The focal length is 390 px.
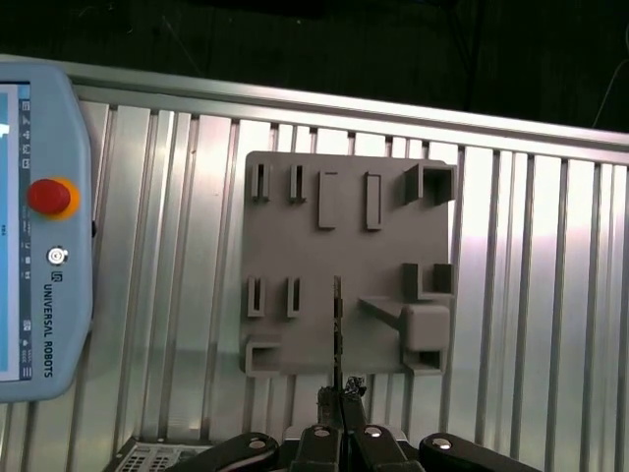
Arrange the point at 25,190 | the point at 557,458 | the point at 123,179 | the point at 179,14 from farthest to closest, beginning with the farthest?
1. the point at 179,14
2. the point at 557,458
3. the point at 123,179
4. the point at 25,190

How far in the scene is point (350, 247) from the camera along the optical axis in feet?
1.266

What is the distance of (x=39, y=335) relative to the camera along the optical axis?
327 millimetres

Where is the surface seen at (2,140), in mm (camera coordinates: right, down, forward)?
(-271, -87, 333)

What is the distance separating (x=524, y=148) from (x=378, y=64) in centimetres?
94.6

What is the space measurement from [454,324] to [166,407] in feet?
0.972

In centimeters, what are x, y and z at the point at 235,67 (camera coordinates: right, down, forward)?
(-24.5, -53.5, 119.8)

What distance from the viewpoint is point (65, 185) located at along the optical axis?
334 mm

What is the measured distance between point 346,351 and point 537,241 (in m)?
0.235

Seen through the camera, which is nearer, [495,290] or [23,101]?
[23,101]

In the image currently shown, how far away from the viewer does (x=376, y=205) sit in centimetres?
38.2

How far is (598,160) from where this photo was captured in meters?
0.423

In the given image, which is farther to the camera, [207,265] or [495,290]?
[495,290]

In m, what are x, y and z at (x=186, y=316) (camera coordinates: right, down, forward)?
(-0.124, 0.073, 0.374)

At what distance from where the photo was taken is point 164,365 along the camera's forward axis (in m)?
0.371

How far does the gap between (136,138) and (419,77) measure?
1098 millimetres

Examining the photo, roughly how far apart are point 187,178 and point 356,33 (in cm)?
107.8

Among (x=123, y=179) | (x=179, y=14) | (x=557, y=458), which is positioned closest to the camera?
(x=123, y=179)

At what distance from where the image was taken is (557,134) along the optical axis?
0.419 meters

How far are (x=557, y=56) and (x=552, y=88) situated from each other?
0.376 feet

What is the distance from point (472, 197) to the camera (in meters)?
0.408

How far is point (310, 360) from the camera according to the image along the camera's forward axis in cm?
37.8
